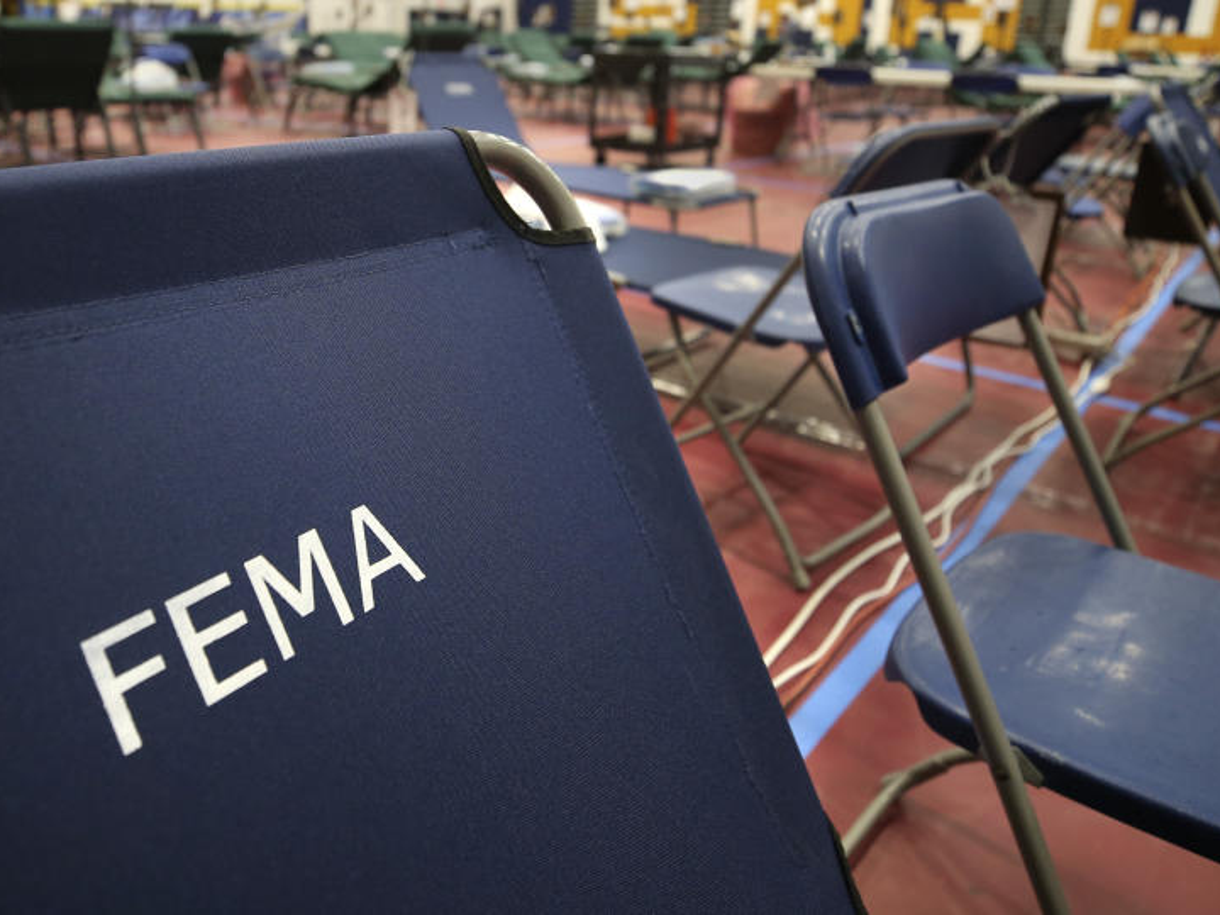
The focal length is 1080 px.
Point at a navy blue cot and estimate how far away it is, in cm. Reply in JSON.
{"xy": [492, 116], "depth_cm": 369.0}
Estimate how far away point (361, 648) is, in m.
0.790
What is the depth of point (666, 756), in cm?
88.0
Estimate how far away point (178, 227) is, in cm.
79.7
